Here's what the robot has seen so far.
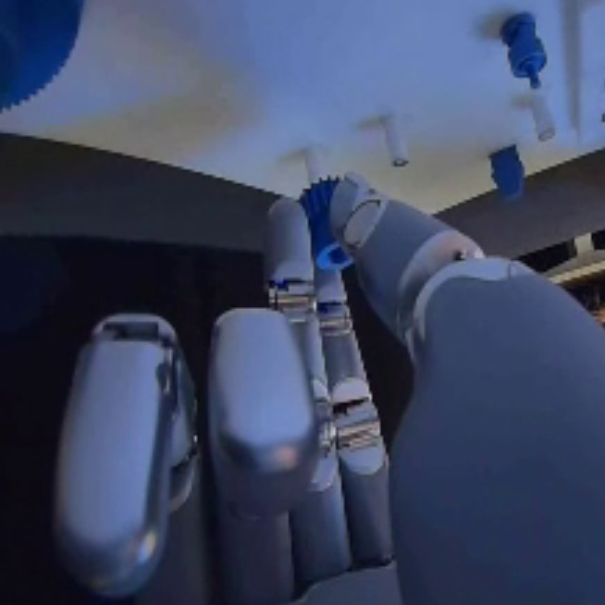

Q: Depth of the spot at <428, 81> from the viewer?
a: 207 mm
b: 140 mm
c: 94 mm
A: b
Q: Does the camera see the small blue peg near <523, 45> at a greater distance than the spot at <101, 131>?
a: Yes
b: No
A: b
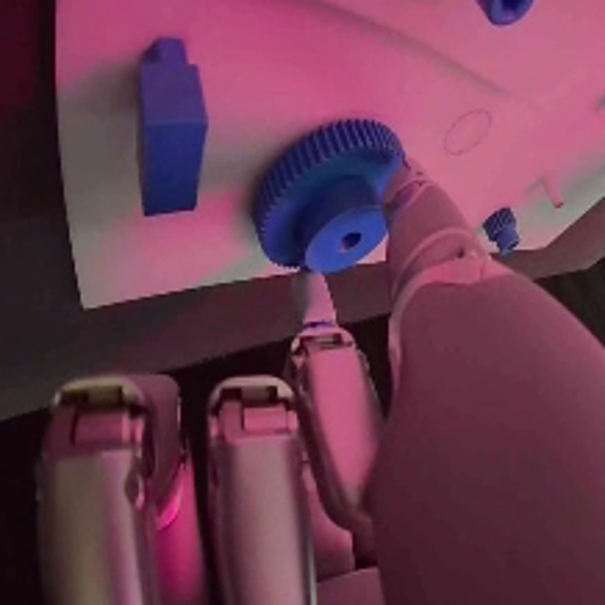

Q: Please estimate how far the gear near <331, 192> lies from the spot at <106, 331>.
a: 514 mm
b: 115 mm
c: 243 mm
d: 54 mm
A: b
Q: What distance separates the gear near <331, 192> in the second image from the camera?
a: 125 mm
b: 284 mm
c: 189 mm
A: a
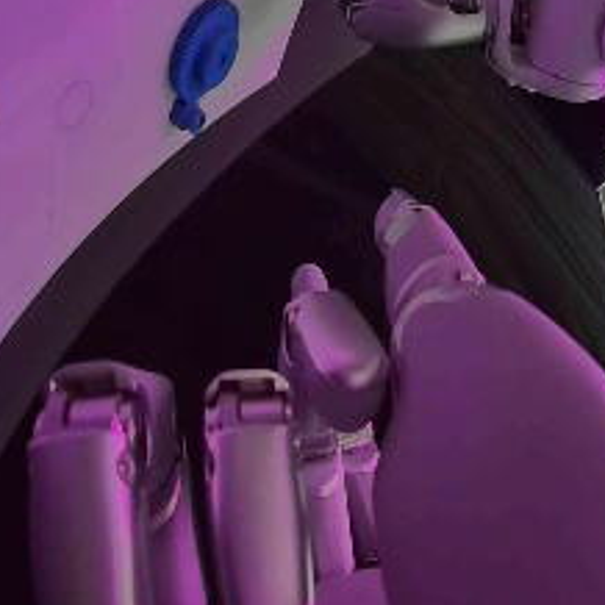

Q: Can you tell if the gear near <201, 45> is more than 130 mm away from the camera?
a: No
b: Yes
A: b
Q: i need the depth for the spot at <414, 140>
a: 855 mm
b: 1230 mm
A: b
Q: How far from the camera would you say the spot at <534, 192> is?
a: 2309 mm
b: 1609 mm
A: b
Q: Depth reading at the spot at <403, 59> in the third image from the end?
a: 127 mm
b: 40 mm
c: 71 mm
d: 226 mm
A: a
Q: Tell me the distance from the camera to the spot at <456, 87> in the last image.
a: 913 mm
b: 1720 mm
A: b
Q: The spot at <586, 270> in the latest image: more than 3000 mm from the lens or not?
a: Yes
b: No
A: b
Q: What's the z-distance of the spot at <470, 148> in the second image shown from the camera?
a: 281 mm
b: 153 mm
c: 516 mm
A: b
